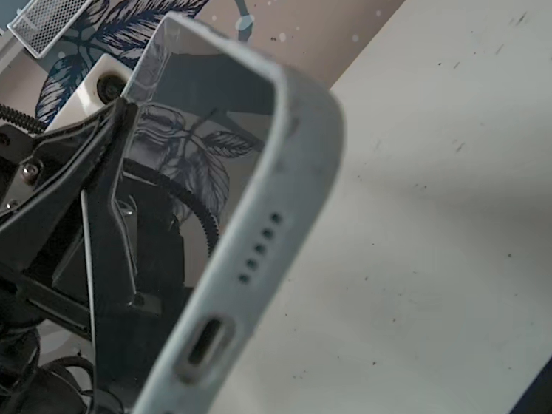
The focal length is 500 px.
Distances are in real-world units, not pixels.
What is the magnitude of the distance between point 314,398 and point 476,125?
0.831 ft

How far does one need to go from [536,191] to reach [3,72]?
595 millimetres

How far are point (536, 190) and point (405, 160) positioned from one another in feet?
0.429

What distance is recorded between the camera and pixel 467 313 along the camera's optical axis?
367 millimetres

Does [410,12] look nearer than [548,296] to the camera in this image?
No

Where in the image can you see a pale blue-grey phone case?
[239,248]

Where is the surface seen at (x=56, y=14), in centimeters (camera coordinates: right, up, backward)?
(-28.0, 23.4, -58.1)

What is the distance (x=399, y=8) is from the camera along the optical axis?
0.754 meters

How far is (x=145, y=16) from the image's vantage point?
2.221ft

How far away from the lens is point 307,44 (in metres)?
0.786

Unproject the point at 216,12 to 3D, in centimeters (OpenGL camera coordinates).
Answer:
(-8.8, 26.8, -71.9)

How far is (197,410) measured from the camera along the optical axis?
8.2 cm

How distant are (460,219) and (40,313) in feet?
1.036

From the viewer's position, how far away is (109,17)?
656 mm

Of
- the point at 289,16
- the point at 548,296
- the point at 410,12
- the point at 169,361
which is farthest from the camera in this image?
the point at 289,16

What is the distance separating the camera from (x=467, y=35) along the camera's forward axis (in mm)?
589

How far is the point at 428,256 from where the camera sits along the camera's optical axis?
41.8 centimetres

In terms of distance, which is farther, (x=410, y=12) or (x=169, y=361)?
(x=410, y=12)
